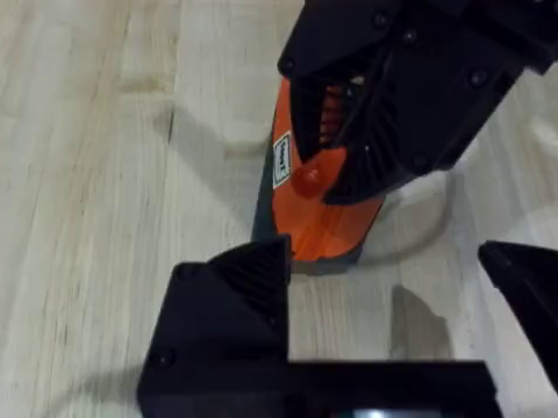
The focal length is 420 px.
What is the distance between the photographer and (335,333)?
300 mm

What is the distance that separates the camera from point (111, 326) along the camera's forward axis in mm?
291

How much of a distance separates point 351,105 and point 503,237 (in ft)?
0.73

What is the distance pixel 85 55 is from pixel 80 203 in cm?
14.4

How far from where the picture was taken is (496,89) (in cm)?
14.8

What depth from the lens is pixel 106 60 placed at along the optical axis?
0.38 metres

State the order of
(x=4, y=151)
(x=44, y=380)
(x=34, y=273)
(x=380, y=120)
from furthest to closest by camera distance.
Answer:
(x=4, y=151)
(x=34, y=273)
(x=44, y=380)
(x=380, y=120)

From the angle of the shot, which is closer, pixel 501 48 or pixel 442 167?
pixel 501 48

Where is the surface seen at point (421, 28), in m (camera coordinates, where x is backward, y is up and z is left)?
(-0.154, 0.066, -0.052)

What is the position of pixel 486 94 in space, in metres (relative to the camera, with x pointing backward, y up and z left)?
(-0.146, 0.040, -0.073)

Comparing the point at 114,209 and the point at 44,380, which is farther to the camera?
the point at 114,209

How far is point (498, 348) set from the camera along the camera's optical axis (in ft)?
1.00

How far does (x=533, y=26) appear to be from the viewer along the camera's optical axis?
139 millimetres

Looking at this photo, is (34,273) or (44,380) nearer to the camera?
(44,380)

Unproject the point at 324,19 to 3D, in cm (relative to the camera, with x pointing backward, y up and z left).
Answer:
(-17.7, 7.9, -1.9)

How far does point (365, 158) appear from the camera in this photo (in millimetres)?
188

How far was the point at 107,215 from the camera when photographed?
32.2cm

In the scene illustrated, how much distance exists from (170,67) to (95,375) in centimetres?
25.7

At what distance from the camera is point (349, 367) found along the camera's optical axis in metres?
0.10

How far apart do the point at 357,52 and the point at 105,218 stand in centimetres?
23.1

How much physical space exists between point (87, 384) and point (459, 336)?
258 millimetres

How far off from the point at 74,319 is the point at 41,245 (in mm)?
61

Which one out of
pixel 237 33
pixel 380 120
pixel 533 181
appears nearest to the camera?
pixel 380 120
